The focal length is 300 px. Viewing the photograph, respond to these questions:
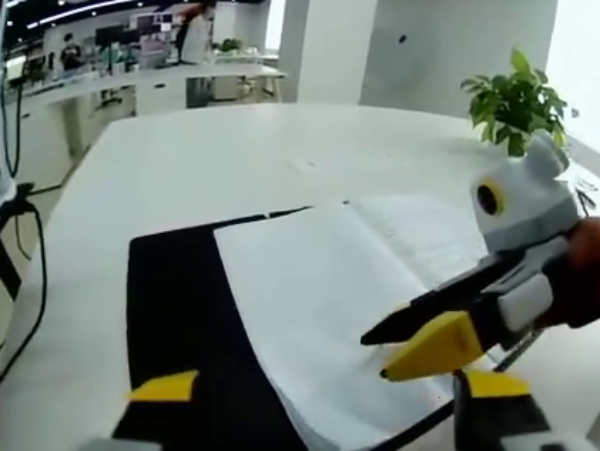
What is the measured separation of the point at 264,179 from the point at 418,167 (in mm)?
345

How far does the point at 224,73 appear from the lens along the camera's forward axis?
83.40 inches

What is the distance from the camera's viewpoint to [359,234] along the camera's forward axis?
37.1 centimetres

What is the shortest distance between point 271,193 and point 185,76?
2007mm

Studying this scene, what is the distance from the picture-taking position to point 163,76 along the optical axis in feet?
6.500

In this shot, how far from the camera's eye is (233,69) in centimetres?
235.6

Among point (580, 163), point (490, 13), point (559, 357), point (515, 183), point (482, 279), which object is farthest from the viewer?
point (490, 13)

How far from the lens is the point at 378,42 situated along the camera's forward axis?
309.7cm

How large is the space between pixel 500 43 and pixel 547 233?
284.5 centimetres

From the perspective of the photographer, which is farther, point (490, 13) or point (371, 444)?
point (490, 13)

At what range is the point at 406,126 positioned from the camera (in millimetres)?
963

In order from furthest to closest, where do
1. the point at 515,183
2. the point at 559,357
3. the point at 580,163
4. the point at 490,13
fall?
the point at 490,13 → the point at 580,163 → the point at 559,357 → the point at 515,183

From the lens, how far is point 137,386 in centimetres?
19.0

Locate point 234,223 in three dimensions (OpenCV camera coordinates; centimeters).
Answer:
(-8.5, -0.3, 38.5)

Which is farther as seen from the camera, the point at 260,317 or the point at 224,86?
the point at 224,86

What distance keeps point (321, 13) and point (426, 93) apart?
1361 millimetres

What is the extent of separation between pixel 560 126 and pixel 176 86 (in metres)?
2.293

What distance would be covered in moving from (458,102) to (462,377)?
3.037 meters

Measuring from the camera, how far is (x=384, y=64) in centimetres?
313.1

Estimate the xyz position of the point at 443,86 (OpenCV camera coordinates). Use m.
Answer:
(1.405, -1.423, 2.537)

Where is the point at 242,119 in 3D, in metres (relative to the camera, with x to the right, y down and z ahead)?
(-0.170, -0.310, 0.831)

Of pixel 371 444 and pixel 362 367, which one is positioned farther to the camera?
pixel 362 367

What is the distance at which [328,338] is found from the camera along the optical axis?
0.800 feet
